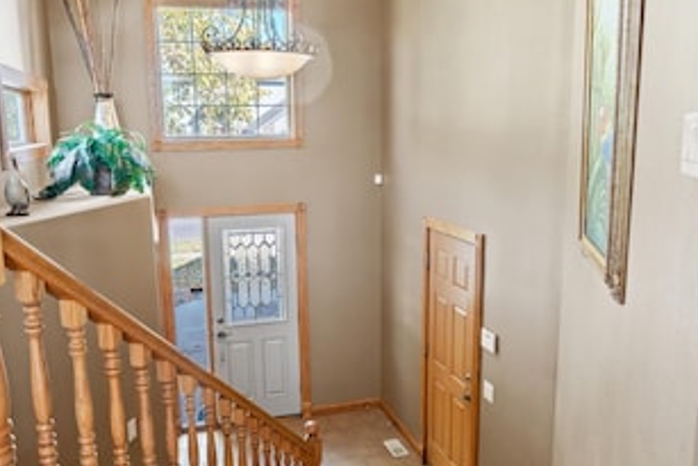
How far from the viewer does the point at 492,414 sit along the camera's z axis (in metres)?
4.39

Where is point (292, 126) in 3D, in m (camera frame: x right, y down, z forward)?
(-0.53, -0.99, 6.22)

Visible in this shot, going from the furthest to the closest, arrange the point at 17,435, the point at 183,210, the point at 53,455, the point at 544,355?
1. the point at 183,210
2. the point at 544,355
3. the point at 17,435
4. the point at 53,455

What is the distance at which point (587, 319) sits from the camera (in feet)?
8.44

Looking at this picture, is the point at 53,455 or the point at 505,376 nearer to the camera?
the point at 53,455

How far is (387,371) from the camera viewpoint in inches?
259

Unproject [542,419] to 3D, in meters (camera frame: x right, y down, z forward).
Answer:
(1.08, 1.04, 3.70)

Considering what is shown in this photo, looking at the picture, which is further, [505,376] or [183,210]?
[183,210]

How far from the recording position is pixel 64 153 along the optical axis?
3.75 meters

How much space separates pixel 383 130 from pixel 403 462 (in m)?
3.03

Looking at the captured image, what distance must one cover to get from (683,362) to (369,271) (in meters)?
5.05

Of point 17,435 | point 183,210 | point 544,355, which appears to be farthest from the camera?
point 183,210

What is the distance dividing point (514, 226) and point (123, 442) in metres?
2.76

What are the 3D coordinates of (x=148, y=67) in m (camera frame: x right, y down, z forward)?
(-1.74, -1.44, 5.83)

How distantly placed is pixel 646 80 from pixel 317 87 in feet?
15.0

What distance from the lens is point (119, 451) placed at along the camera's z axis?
1884 millimetres

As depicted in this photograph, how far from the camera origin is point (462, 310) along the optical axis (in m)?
4.82

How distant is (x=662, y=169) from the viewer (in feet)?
5.77

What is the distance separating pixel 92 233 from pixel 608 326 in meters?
2.52

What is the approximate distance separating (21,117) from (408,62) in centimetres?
302

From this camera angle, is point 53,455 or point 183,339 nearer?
point 53,455

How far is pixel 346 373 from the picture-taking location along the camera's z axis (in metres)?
6.67

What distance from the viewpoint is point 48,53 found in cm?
544
